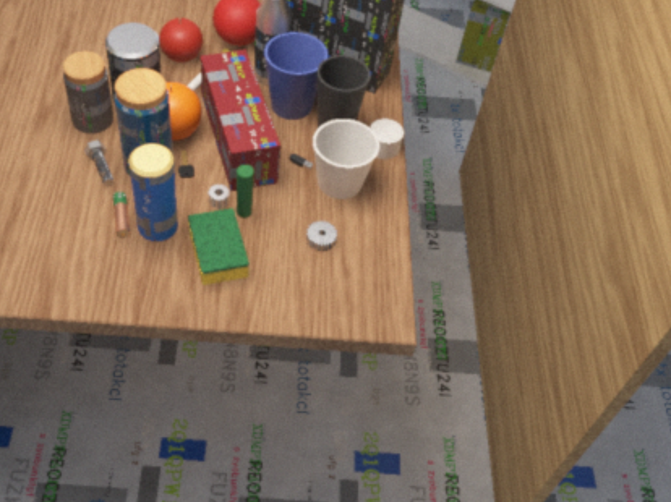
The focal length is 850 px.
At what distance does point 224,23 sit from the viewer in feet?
4.220

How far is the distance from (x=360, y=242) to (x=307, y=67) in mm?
294

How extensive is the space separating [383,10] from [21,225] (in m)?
0.569

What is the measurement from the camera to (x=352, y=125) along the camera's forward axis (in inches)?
45.40

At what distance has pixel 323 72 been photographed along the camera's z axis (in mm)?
1179

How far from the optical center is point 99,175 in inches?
44.67

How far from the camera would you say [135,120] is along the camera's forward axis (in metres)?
1.052

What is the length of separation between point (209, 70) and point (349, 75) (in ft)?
0.641

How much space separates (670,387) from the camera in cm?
181.1

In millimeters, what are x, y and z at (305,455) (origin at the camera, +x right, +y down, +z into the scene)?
(-58, 392, 1627)

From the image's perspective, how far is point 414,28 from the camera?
7.938ft

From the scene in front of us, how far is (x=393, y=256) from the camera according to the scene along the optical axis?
111.9cm

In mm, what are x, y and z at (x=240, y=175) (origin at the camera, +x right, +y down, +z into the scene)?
(-120, -95, 1066)
